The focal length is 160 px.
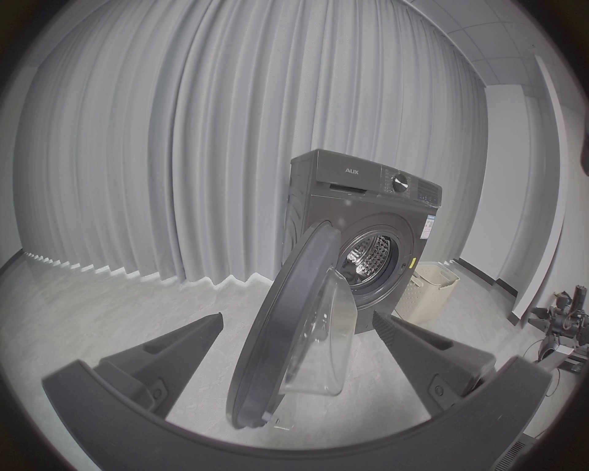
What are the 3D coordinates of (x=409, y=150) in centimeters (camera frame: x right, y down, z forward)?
(90.0, -65.6, 97.1)

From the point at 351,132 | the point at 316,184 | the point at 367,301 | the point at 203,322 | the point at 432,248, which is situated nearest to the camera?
the point at 203,322

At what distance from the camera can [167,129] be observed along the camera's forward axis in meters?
0.602

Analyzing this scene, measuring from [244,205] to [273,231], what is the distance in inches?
9.40

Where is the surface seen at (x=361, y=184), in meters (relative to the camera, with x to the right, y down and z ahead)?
(0.199, -0.146, 0.428)

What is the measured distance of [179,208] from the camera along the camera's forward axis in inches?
30.94

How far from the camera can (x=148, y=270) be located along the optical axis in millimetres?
896

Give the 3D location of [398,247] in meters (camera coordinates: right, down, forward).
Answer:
(0.421, 0.049, 0.569)

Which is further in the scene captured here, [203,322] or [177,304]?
[177,304]

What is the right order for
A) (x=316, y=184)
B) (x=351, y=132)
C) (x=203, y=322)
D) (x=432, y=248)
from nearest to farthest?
(x=203, y=322) < (x=316, y=184) < (x=351, y=132) < (x=432, y=248)

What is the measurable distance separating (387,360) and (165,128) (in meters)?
1.684

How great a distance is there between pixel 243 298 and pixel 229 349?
1.181 feet

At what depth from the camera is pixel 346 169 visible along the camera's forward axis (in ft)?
1.348

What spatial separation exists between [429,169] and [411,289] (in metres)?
1.047

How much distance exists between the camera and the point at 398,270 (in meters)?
0.626

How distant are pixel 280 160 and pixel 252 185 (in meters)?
0.210

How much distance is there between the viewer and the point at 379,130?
2.858 ft

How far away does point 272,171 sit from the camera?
86.3 centimetres

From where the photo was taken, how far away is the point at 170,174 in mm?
703

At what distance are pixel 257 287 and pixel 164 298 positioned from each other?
639 mm

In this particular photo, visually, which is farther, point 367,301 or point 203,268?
point 203,268

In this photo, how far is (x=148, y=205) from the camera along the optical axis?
0.729 m

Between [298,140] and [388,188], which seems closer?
[388,188]
